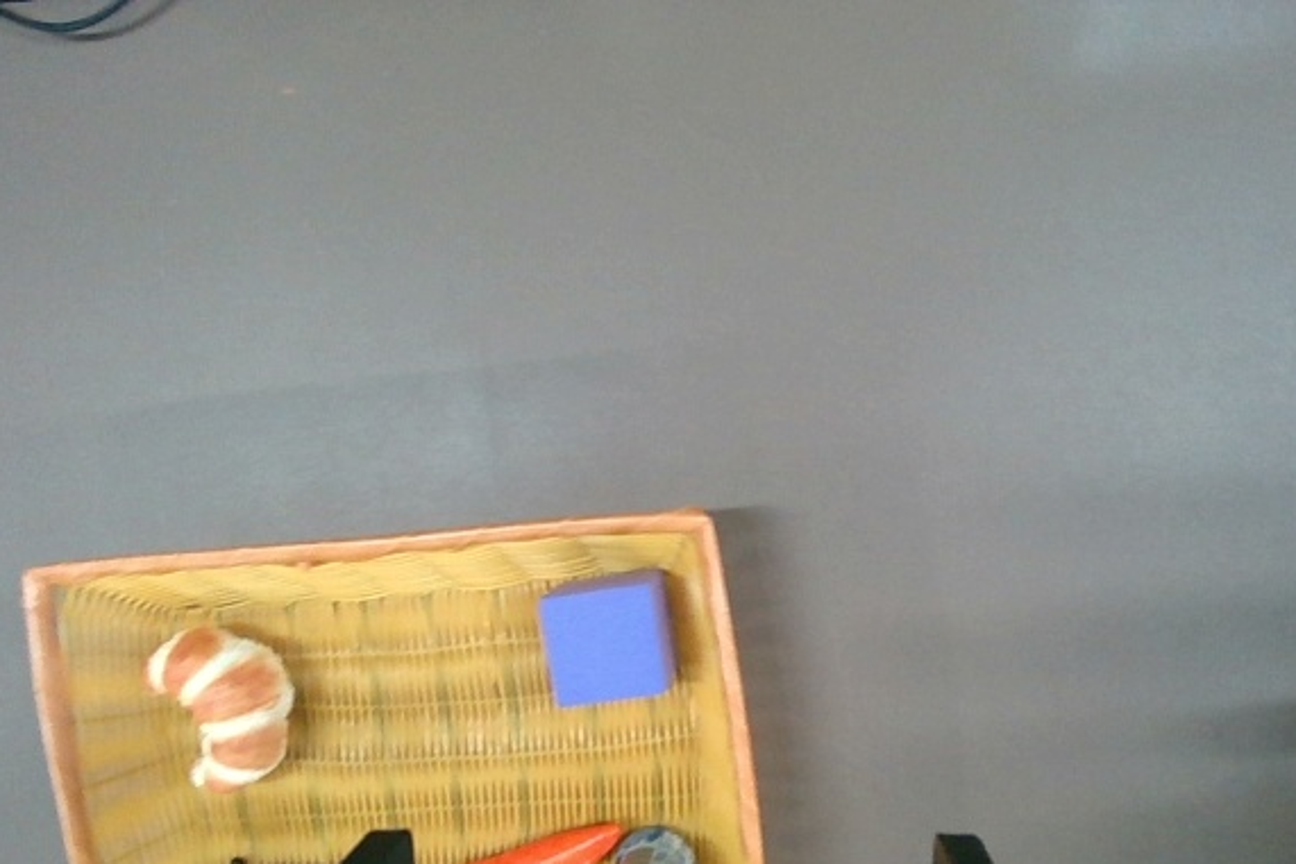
Question: Of the two sideways gaps around the croissant, is the gap to the left border the larger one?
Options: yes | no
Answer: no

Question: After turning the printed photo 180 degrees, which side of the croissant is the purple cube near (x=602, y=624) on, right or left?
Options: right | left
Answer: left

